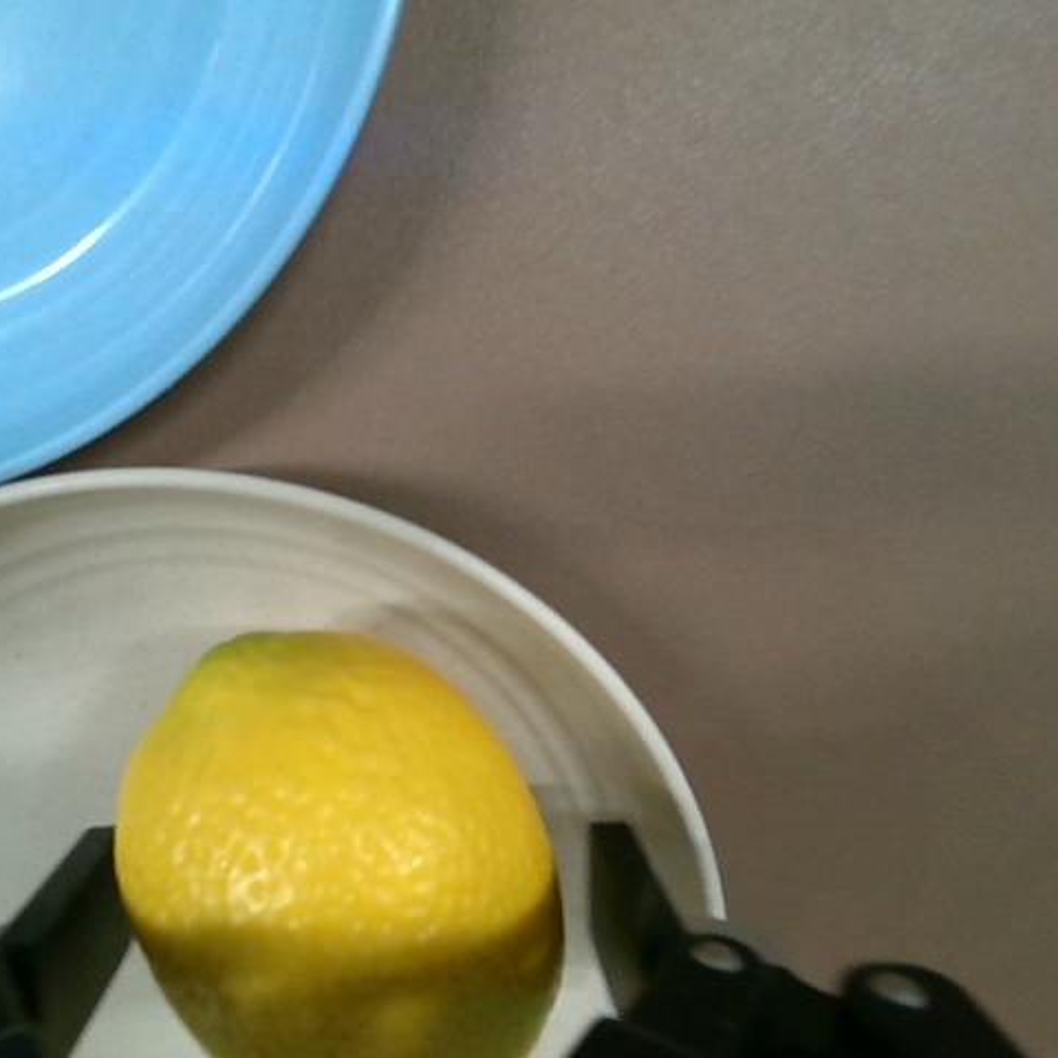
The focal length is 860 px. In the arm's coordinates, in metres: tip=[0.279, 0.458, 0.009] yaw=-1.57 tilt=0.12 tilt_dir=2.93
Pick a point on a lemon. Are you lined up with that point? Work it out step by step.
Lemon: pixel (340, 887)
Spot straight below the gripper: (362, 838)
Gap right in the picture ≈ 0.001 m
Gap up in the picture ≈ 0.025 m (measured parallel to the ground, though from here the point appears below the landing spot)
Picture right, in the arm's axes = (cos(yaw), sin(yaw)) = (cos(-1.57), sin(-1.57)) = (0.001, -1.000)
Picture up, in the arm's axes = (-sin(yaw), cos(yaw)) = (1.000, 0.001)
Move = gap right * picture right + gap up * picture up = 0.001 * (0.001, -1.000) + 0.025 * (1.000, 0.001) = (0.025, -0.001) m
New position = tip + move = (0.279, 0.458) + (0.025, -0.001) = (0.304, 0.457) m
Length of the move = sqrt(0.025^2 + (-0.001)^2) = 0.025 m
Lined up (within 0.02 m)? 0.025 >= 0.02, so no
